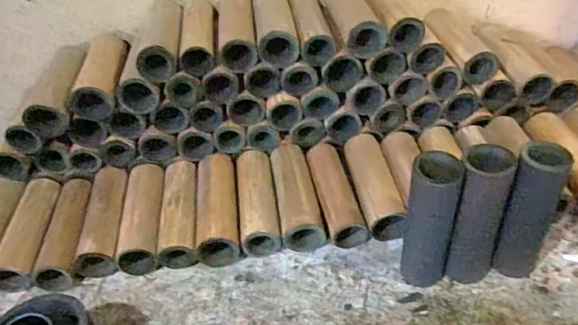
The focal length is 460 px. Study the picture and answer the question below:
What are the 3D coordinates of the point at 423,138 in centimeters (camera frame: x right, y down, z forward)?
(20.9, -3.8, 71.8)

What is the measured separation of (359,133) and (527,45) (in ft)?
1.017

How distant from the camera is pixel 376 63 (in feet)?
2.187

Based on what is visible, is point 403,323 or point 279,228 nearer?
point 403,323

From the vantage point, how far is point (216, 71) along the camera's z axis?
65.4cm

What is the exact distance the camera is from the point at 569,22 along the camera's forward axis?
0.841 meters

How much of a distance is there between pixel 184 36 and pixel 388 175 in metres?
0.355

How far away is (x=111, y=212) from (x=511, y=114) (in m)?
0.634

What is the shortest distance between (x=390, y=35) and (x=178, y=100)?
0.317 meters

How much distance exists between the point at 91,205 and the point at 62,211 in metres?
0.049

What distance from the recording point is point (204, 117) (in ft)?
2.297

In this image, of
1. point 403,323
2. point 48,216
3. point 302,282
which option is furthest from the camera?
point 48,216

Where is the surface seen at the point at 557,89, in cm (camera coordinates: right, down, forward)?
(40.6, -11.1, 70.0)

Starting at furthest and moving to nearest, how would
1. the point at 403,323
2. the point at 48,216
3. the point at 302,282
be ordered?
the point at 48,216
the point at 302,282
the point at 403,323

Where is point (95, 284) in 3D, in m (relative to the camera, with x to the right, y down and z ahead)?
(-0.257, 0.162, 0.617)

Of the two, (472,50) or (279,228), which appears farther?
(472,50)

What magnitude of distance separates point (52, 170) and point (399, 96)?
0.546 m

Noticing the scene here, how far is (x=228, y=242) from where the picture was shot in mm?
603

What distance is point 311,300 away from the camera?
0.570m

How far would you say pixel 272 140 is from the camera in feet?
2.386

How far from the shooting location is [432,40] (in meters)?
0.665

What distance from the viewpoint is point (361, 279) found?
0.590 m

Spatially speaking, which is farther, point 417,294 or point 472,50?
point 472,50
